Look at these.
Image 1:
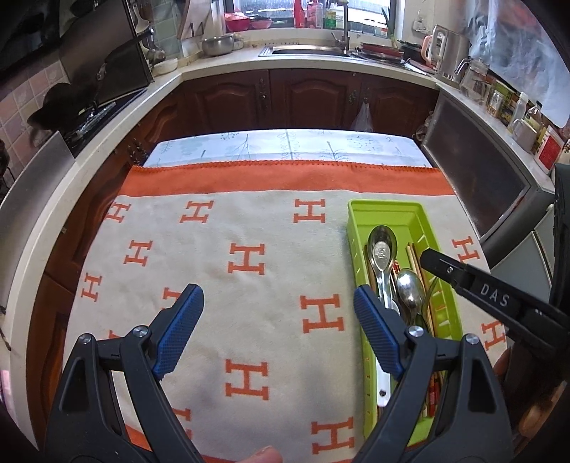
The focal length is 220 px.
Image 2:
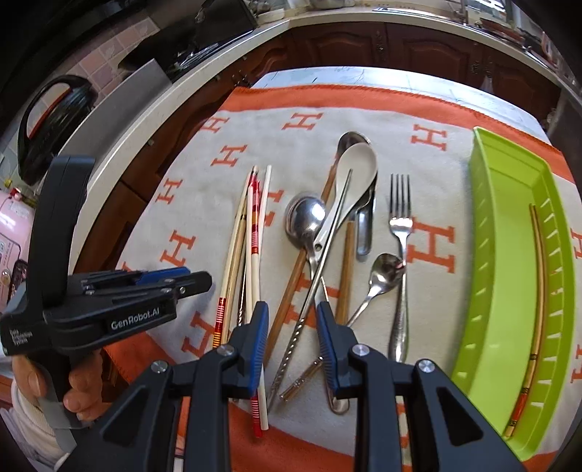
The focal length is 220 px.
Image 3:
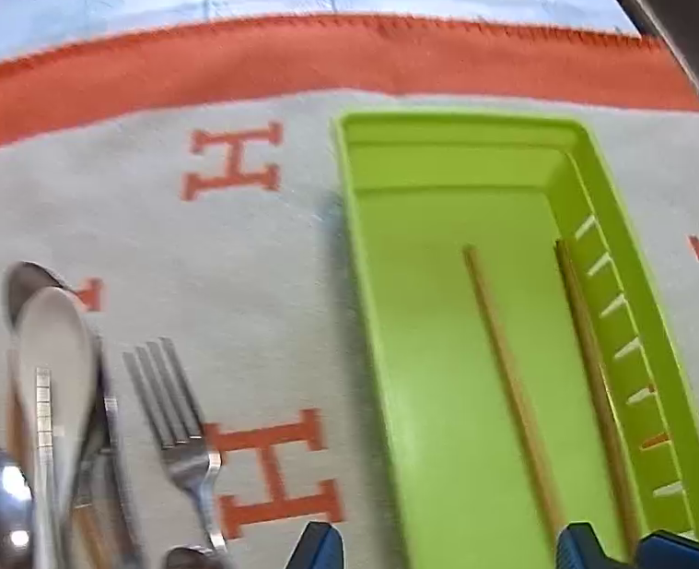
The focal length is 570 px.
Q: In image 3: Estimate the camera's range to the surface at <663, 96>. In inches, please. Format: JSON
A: {"result_in": 13}
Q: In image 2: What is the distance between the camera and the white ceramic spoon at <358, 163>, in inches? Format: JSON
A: {"result_in": 7}
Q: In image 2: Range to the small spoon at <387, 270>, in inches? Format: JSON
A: {"result_in": 6}
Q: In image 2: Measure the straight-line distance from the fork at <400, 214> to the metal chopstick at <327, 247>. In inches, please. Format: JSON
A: {"result_in": 3}
